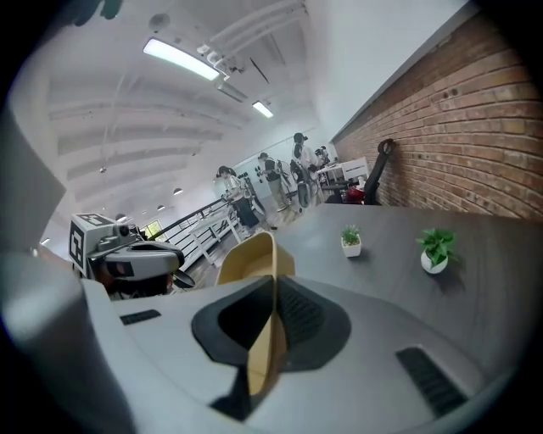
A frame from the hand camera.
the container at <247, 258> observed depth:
0.2 m
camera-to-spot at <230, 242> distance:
3.0 m
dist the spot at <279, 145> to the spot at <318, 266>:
5.0 m
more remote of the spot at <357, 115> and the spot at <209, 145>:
the spot at <209, 145>
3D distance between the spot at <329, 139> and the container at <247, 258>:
4.6 m
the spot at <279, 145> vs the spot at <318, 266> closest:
the spot at <318, 266>
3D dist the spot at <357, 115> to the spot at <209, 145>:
5.4 m
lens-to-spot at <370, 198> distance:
1.2 m
